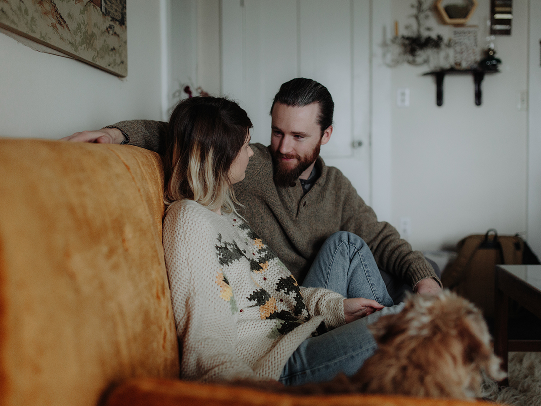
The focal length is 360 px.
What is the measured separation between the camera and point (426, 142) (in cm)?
281

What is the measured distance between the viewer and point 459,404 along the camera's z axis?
0.39 metres

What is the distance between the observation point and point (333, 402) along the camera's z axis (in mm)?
364

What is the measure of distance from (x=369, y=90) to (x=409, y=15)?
0.63 metres

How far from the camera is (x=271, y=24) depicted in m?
2.67

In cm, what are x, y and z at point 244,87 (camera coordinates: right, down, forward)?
(-20, -87, 269)

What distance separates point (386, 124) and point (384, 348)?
8.35ft

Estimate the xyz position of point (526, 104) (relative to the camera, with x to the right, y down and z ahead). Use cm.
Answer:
(194, -74, 276)

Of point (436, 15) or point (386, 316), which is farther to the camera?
point (436, 15)

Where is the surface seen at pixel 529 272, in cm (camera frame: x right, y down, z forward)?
(106, 28, 150)

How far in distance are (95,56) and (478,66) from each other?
105 inches

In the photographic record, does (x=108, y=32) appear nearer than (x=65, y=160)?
No

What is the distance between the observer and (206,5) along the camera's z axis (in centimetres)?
272

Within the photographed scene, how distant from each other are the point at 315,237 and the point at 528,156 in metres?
2.21

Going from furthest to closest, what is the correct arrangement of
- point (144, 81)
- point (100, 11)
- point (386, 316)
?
1. point (144, 81)
2. point (100, 11)
3. point (386, 316)

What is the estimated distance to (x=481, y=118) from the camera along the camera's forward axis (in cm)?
279

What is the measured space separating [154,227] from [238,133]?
0.46m

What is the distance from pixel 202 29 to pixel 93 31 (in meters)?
1.82

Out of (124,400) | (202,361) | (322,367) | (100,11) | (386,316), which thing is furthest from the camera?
(100,11)

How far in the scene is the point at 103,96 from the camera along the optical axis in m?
1.24

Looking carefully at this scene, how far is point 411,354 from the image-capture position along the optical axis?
0.42 meters

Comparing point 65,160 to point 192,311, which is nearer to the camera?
point 65,160

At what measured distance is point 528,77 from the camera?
2756 mm
